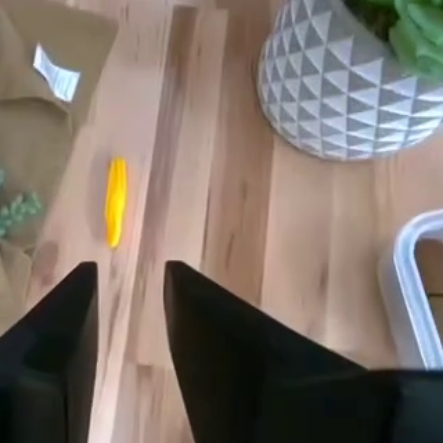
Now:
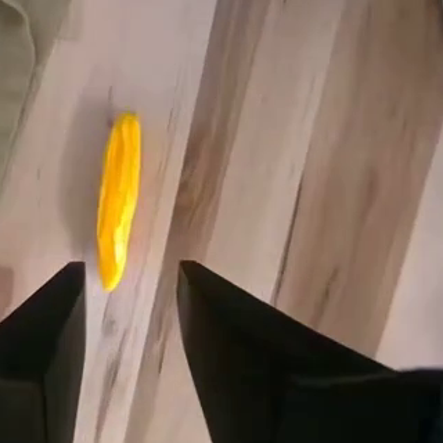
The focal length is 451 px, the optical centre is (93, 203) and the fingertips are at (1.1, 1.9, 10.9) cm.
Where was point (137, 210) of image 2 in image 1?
[126, 203]
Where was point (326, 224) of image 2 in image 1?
[224, 209]
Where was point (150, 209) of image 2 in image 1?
[133, 203]
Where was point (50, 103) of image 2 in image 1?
[80, 153]
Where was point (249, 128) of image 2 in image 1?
[180, 163]
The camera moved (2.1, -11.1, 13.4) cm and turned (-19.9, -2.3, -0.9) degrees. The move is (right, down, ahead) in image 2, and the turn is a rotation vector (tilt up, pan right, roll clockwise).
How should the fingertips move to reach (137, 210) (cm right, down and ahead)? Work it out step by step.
Same point in image 1: (126, 203)
Lens distortion: small
With the camera's turn undone = (126, 203) rotated by (19.9, 2.3, 0.9) degrees = (148, 40)
Parallax in y = 40 - 210 = -170 px
Pixels from centre = 40 - 203 = -163 px
Depth = (focal length × move down - pixels from centre × move ahead) / parallax = (451 × (-11.1) - (-163) × 13.4) / (-170) = (-5006.1 - (-2184.2)) / (-170) = -2821.9 / (-170) = 16.6 cm
Right of the camera = (x - centre x) × depth / focal length = (137 - 93) × 16.6 / 451 = 1.6 cm
Down from the camera = (y - centre y) × depth / focal length = (210 - 203) × 16.6 / 451 = 0.3 cm
Offset = (right, down, depth) - fingertips = (1.6, 0.3, 16.6) - (1.1, 1.9, 10.9) = (0.5, -1.6, 5.7) cm
Is that point where the fingertips would close? no
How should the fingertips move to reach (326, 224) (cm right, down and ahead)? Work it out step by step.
Same point in image 1: (224, 209)
Lens distortion: small
With the camera's turn undone = (224, 209) rotated by (19.9, 2.3, 0.9) degrees = (253, 48)
Parallax in y = 48 - 224 = -176 px
Pixels from centre = 48 - 203 = -155 px
Depth = (focal length × move down - pixels from centre × move ahead) / parallax = (451 × (-11.1) - (-155) × 13.4) / (-176) = (-5006.1 - (-2077)) / (-176) = -2929.1 / (-176) = 16.6 cm
Right of the camera = (x - centre x) × depth / focal length = (326 - 93) × 16.6 / 451 = 8.6 cm
Down from the camera = (y - centre y) × depth / focal length = (224 - 203) × 16.6 / 451 = 0.8 cm
Offset = (right, down, depth) - fingertips = (8.6, 0.8, 16.6) - (1.1, 1.9, 10.9) = (7.5, -1.1, 5.7) cm
Is that point where the fingertips would close? no
